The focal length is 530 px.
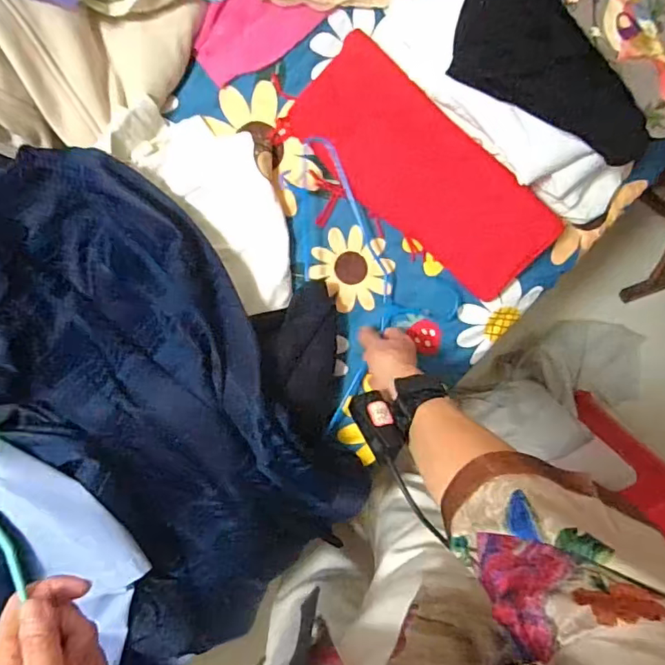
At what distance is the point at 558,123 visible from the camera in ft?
1.80

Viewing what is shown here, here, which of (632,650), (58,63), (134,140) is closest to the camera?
(632,650)

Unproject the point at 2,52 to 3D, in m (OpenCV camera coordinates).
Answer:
(-0.320, -0.271, 0.534)

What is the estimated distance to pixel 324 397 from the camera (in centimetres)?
65.5

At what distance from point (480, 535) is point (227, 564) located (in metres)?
0.40

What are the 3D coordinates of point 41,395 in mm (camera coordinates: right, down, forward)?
(-321, 71, 592)

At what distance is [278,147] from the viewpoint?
2.194ft

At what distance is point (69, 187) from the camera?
632mm

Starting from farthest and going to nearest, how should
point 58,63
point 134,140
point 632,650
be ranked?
point 134,140
point 58,63
point 632,650

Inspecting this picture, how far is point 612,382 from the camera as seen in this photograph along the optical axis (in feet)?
4.17

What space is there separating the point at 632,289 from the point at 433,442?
39.61 inches

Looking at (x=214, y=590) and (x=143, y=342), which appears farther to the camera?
(x=214, y=590)

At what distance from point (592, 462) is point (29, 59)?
1057mm

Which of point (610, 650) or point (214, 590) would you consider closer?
point (610, 650)

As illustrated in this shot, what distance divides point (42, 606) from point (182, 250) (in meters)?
0.36

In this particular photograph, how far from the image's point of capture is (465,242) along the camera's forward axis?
0.66 m

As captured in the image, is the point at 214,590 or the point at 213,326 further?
the point at 214,590

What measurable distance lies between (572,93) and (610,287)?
2.763 ft

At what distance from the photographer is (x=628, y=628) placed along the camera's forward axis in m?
0.23

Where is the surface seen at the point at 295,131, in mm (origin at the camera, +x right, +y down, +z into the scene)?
(-44, -242, 653)

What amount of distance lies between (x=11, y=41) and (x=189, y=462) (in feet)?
1.50

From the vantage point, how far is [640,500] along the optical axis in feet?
2.88

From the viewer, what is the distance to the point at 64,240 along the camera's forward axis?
640 millimetres
